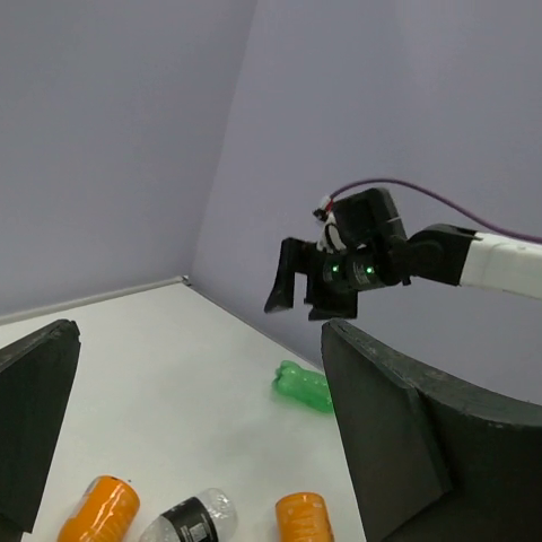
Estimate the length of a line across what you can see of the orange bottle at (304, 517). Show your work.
Physical span ≈ 5.9 cm
Endpoints: (277, 517), (328, 517)
Span in pixels = 328 - 277 = 51 px
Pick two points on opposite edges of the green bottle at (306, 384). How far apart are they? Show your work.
Physical span ≈ 6.2 cm
Endpoints: (300, 401), (313, 370)
Span in pixels = sqrt((313 - 300)^2 + (401 - 370)^2) = 34 px
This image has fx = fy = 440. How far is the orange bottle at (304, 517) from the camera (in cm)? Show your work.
Distance from the camera = focal length * physical span / span in pixels = 440 * 5.9 / 51 = 50.9 cm
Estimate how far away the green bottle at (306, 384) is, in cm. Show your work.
Distance from the camera = focal length * physical span / span in pixels = 440 * 6.2 / 34 = 80.2 cm
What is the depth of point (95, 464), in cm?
58.0
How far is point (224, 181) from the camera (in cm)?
109.7
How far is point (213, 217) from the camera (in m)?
1.139
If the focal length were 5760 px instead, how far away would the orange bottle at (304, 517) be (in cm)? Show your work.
Distance from the camera = focal length * physical span / span in pixels = 5760 * 5.9 / 51 = 666.4 cm
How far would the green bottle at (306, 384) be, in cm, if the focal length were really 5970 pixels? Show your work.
Distance from the camera = focal length * physical span / span in pixels = 5970 * 6.2 / 34 = 1088.6 cm
